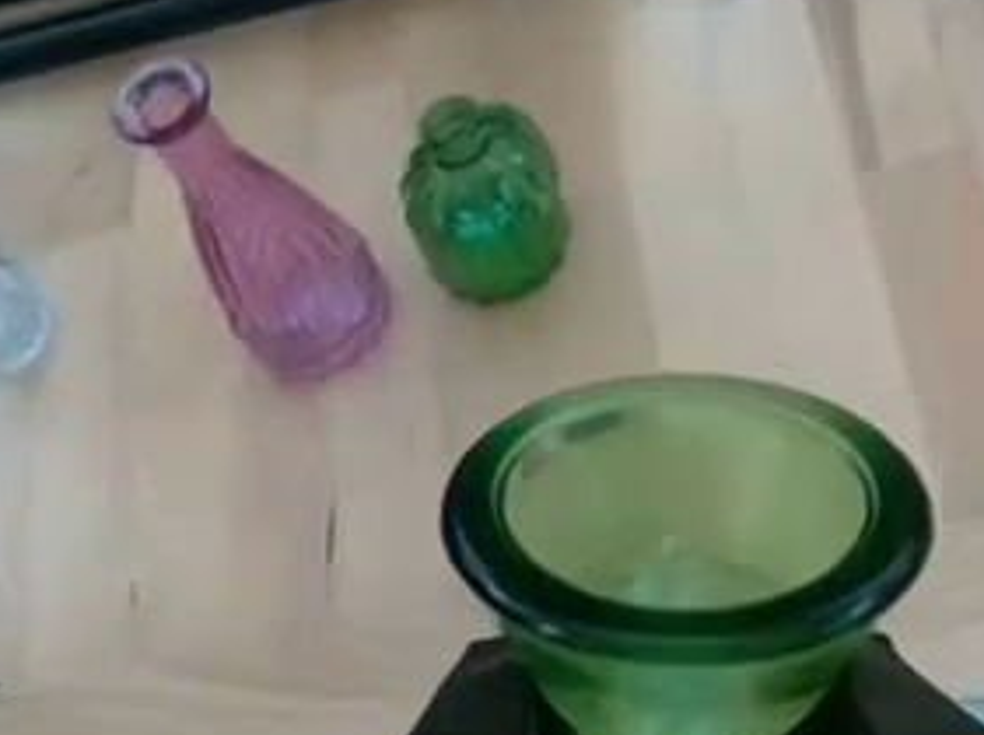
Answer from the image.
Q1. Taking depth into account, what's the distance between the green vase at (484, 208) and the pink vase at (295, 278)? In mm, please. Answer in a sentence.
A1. The distance separating the green vase at (484, 208) and the pink vase at (295, 278) is roughly 80 mm.

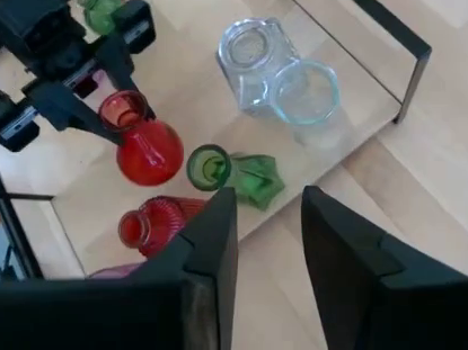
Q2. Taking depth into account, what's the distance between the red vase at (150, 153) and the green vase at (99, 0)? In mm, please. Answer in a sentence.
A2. The distance separating the red vase at (150, 153) and the green vase at (99, 0) is roughly 310 mm.

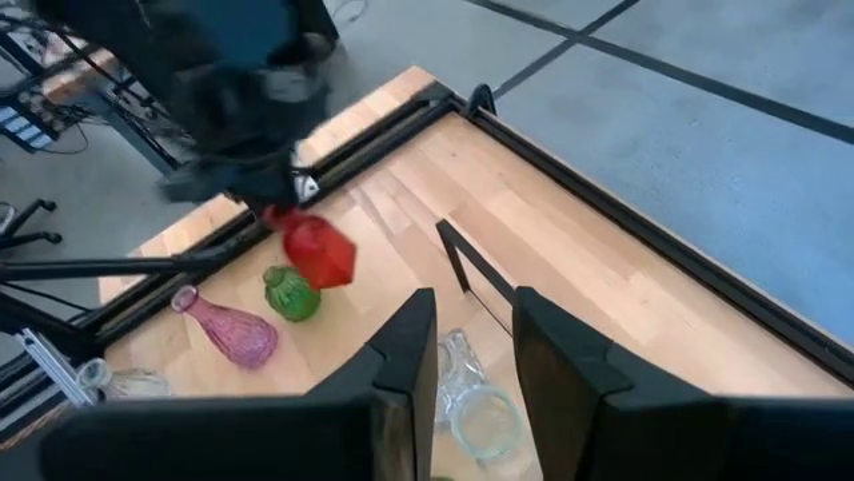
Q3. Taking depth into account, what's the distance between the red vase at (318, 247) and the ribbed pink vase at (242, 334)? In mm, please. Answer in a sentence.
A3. The distance separating the red vase at (318, 247) and the ribbed pink vase at (242, 334) is roughly 213 mm.

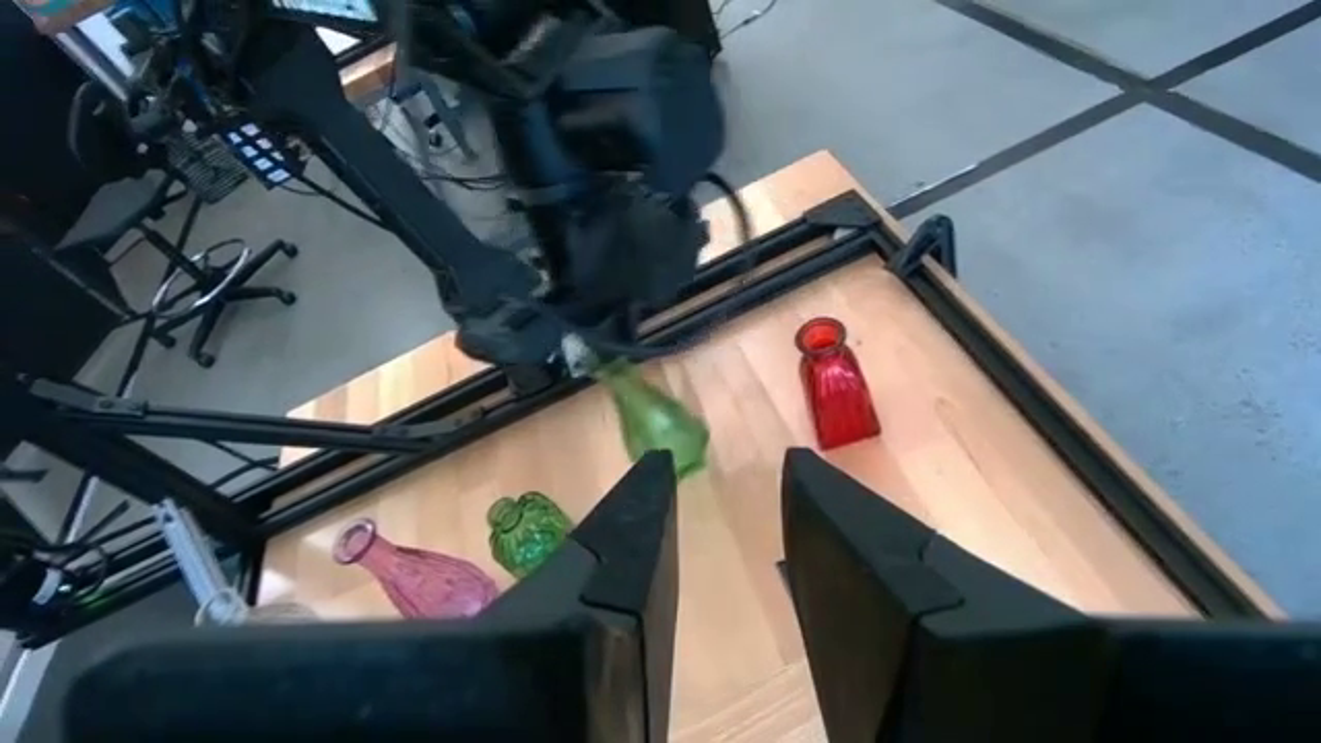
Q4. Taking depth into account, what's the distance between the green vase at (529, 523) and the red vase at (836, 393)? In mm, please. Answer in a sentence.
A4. The distance separating the green vase at (529, 523) and the red vase at (836, 393) is roughly 264 mm.

